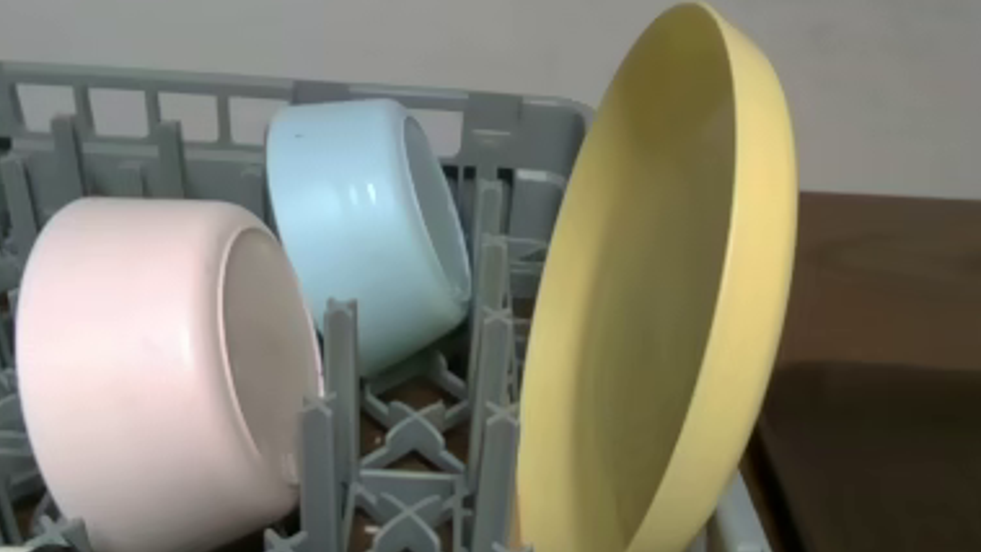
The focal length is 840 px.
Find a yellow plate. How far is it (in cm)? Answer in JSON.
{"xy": [669, 260], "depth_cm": 28.1}
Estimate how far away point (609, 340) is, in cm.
31.2
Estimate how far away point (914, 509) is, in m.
0.348
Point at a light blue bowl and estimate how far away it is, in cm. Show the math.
Pixel: (358, 185)
Endpoints: (329, 105), (410, 351)
Apparent span = sqrt((410 - 329)^2 + (351 - 105)^2) = 259 px
True span: about 10.2 cm
Depth = focal length * true span / apparent span = 840 * 10.2 / 259 = 33.1 cm
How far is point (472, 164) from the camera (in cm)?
47.7
